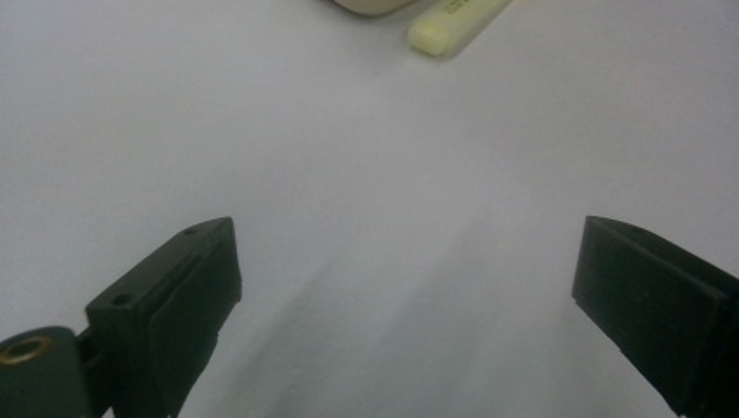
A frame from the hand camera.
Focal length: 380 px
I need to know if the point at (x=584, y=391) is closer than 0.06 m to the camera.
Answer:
No
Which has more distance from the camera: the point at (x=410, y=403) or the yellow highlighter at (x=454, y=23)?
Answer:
yellow highlighter at (x=454, y=23)
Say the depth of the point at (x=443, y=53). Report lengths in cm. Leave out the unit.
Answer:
19.6
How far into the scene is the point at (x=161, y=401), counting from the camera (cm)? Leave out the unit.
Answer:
6.0
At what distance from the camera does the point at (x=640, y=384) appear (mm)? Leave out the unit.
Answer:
117
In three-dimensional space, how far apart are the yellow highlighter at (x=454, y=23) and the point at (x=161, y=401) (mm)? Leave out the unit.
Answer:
202
